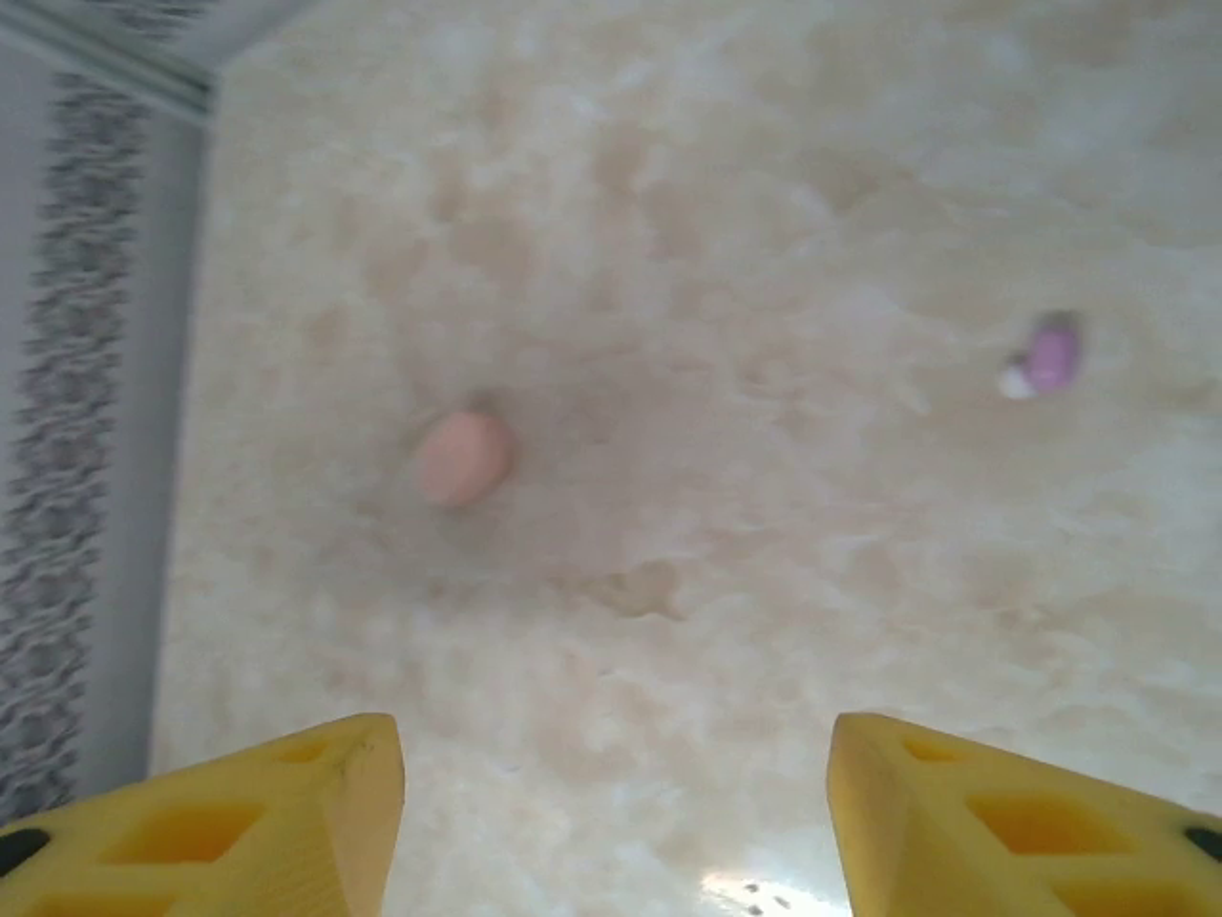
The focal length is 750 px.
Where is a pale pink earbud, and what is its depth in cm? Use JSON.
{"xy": [466, 455], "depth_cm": 39.7}
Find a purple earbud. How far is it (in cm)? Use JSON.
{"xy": [1049, 354], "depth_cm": 25.4}
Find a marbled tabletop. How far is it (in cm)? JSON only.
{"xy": [762, 174], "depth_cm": 33.2}
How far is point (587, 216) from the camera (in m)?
0.39
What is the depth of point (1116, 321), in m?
0.24
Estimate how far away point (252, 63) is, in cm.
65.1
